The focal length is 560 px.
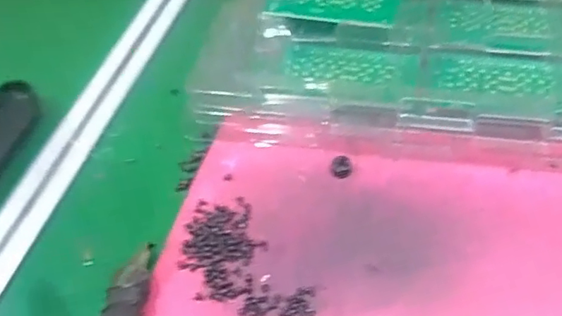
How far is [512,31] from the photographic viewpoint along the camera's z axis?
1.406 ft

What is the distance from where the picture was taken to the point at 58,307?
386 millimetres

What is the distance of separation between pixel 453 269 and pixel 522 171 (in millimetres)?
91

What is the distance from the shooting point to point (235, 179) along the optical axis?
0.41m

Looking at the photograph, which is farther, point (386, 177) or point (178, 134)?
point (178, 134)

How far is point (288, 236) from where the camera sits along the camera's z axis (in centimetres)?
37.2

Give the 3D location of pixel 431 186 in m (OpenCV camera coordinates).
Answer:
(0.104, 0.020, 0.375)

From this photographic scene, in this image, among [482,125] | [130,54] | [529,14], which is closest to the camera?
[482,125]

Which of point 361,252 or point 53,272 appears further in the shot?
point 53,272

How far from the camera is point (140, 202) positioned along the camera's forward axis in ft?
1.38

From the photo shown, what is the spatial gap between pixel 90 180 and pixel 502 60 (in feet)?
1.08

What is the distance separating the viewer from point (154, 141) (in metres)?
0.45

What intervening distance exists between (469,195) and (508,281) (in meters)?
0.06

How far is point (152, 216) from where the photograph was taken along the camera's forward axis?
410 millimetres

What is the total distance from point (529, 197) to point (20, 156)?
1.290 feet

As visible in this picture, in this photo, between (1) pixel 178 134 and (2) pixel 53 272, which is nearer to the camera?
(2) pixel 53 272

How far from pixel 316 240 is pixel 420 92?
130 mm

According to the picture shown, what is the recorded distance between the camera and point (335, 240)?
0.36 metres

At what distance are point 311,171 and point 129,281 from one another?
0.14 meters

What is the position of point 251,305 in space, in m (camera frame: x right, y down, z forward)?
(-0.018, 0.091, 0.346)

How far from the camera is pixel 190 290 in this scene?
0.36 m

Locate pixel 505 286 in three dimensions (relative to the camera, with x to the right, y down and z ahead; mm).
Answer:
(139, 80, 331)

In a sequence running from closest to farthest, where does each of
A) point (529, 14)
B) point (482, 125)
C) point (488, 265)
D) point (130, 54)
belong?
point (488, 265)
point (482, 125)
point (529, 14)
point (130, 54)
